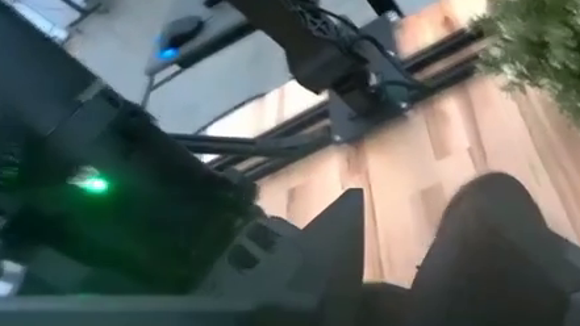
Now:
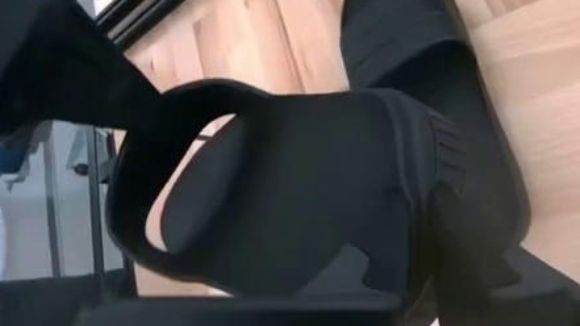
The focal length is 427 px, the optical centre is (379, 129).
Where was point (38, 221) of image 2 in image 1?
out of view
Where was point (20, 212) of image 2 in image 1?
hidden
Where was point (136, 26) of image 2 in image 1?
[236, 180]
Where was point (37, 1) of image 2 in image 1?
moved
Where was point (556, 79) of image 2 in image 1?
out of view
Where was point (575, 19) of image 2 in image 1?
out of view
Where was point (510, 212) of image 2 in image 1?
out of view
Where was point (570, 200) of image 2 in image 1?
out of view
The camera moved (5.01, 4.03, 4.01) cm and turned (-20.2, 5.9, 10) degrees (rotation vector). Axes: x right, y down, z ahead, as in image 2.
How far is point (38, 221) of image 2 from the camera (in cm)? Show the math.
Same point in image 1: out of view, so can't triangulate
Estimated depth ≈ 204.6 cm
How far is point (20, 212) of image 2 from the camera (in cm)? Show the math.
Same point in image 1: hidden, so can't triangulate
Estimated depth ≈ 198.5 cm
